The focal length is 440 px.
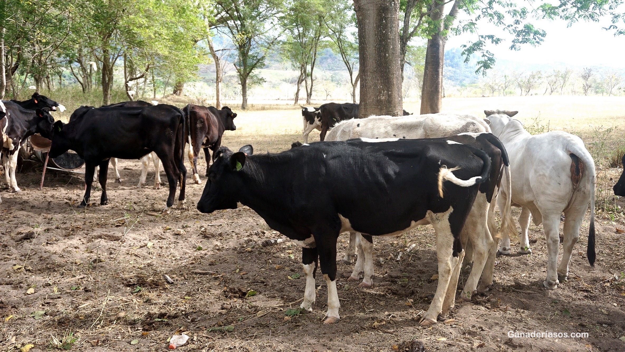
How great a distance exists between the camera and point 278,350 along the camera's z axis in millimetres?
3707

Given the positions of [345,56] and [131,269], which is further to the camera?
[345,56]

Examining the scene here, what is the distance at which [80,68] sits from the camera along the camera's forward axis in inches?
1395

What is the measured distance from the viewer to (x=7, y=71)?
16.3m

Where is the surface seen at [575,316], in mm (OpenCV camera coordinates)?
(2536, 1354, 4250)

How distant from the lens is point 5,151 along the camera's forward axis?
30.5 ft

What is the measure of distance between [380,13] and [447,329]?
5733 mm

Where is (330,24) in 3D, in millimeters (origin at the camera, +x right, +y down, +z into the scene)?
(1767, -14983, 43656)

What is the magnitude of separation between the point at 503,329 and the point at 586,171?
2.10m

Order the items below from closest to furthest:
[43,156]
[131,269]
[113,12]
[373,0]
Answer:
[131,269] → [373,0] → [43,156] → [113,12]

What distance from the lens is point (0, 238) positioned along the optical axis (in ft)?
20.8

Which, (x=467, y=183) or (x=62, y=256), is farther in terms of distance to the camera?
(x=62, y=256)

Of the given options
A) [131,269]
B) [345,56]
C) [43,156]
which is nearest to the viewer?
[131,269]

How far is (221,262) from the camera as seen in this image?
19.2 ft

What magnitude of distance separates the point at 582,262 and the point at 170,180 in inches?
264

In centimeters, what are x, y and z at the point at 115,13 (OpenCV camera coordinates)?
(-816, -674, 1820)

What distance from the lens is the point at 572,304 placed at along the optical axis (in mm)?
4500

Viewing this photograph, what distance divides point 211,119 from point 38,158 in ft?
13.5

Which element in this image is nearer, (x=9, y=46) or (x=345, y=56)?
(x=9, y=46)

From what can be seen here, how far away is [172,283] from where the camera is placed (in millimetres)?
5230

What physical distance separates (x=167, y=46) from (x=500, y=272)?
1908cm

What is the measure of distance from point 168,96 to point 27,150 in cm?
3190

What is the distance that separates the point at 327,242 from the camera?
13.9 feet
